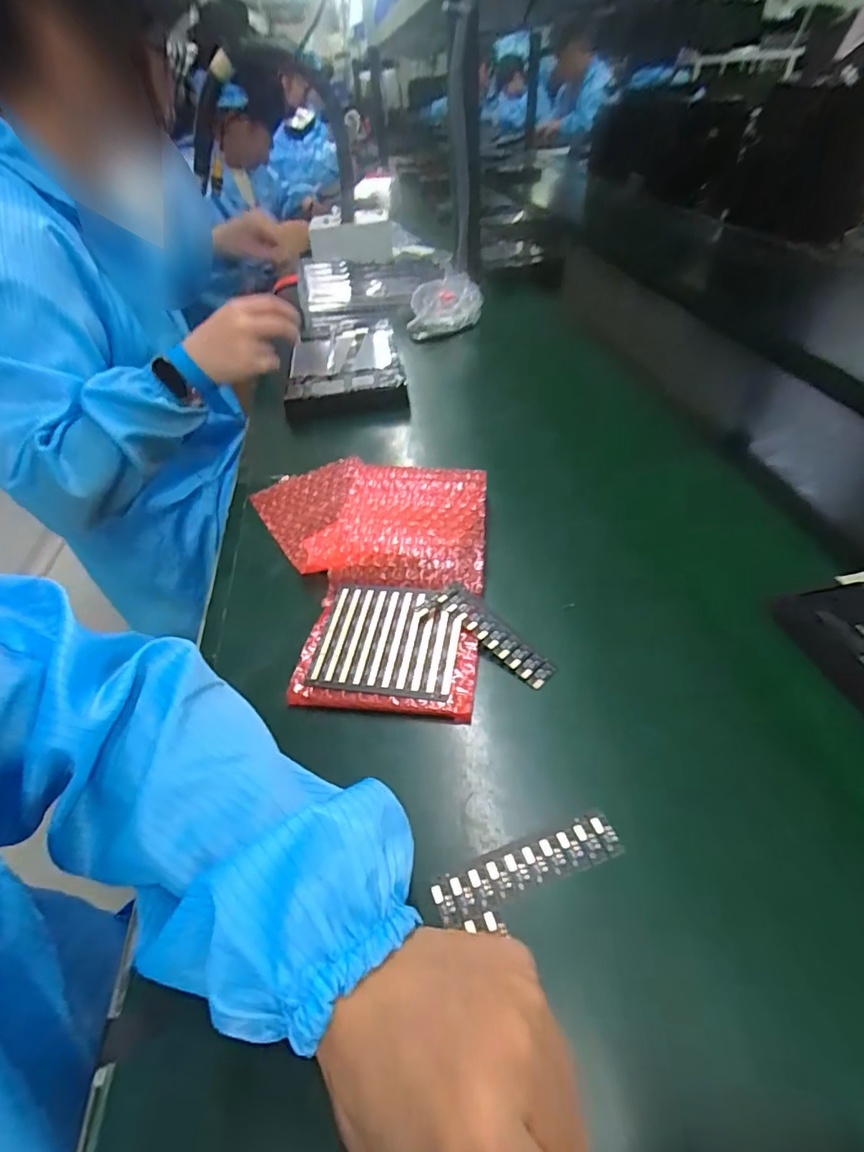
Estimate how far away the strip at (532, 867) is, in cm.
26.6
